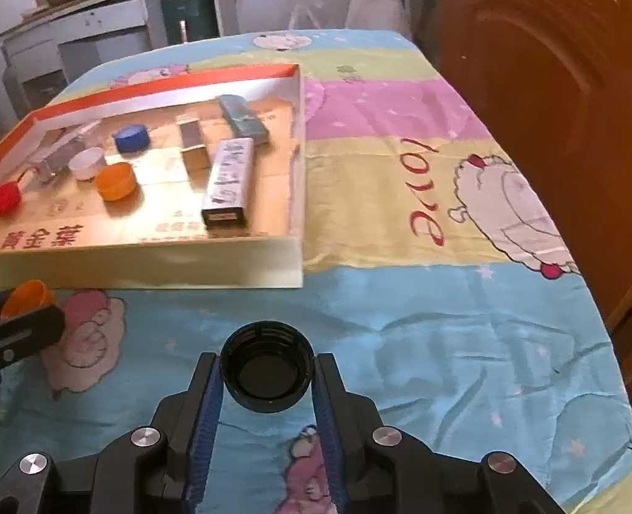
Input: Which of these two is further from the camera: point (x=420, y=165), point (x=165, y=74)?
Output: Point (x=165, y=74).
Input: dist point (x=149, y=211) to point (x=151, y=34)?
Output: Roughly 160.9 centimeters.
Input: How far is point (x=405, y=358) from where the picture was taken?
Output: Roughly 15.4 centimeters.
Input: what depth is point (x=149, y=211) at
Output: Roughly 22.1 centimeters.
Input: distance between point (x=405, y=358) and point (x=46, y=236)?
Output: Roughly 23.5 centimeters.
Input: Which of the two, point (x=151, y=34) or point (x=46, y=236), is further from the camera?
Output: Point (x=151, y=34).
Input: Estimate the distance from the camera to point (x=80, y=481).
Output: Roughly 5.9 centimeters.
